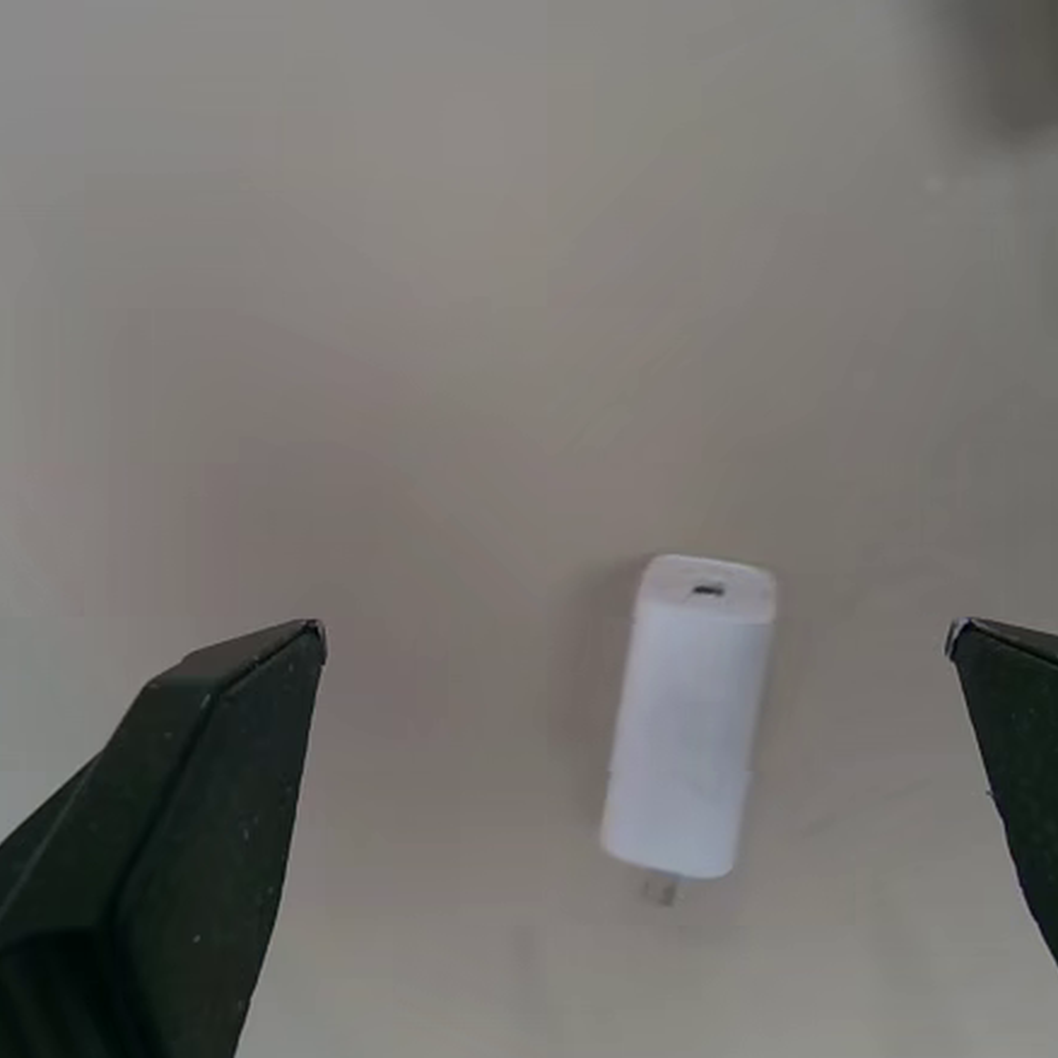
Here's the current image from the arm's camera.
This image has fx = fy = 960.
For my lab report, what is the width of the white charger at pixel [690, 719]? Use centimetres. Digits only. 2.0
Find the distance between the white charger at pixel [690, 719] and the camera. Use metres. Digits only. 0.141
